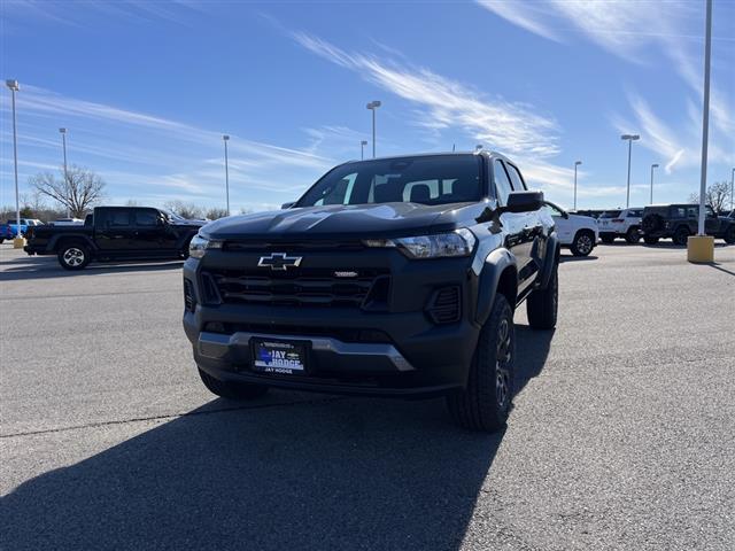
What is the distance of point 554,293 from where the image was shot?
624 centimetres

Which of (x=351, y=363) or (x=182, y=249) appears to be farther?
(x=182, y=249)

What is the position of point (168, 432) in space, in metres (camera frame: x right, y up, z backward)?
(-1.29, -1.01, -3.50)

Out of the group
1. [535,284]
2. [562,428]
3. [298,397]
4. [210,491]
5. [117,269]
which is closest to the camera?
[210,491]

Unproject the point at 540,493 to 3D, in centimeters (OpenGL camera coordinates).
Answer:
(85, -107, -267)

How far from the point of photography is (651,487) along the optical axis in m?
2.71

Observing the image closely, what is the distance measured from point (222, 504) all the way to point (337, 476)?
1.97 ft

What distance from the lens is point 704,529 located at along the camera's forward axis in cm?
233

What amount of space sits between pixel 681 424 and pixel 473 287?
1.84m

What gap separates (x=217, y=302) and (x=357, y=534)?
59.5 inches

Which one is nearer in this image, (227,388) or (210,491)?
(210,491)

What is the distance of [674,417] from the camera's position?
3.63 m

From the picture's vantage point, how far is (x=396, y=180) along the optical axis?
14.2 feet

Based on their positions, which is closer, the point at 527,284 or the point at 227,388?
the point at 227,388

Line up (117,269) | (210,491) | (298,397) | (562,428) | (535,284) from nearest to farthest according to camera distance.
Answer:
1. (210,491)
2. (562,428)
3. (298,397)
4. (535,284)
5. (117,269)

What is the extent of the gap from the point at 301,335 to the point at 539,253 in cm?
331

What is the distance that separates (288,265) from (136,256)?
49.6 ft

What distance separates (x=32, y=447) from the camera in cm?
331

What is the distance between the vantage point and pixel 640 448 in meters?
3.16

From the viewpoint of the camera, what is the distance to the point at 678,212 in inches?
940

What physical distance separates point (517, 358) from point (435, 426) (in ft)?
6.17

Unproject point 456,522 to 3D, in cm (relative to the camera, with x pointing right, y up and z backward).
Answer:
(40, -111, -243)

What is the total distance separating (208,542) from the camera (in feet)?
7.59
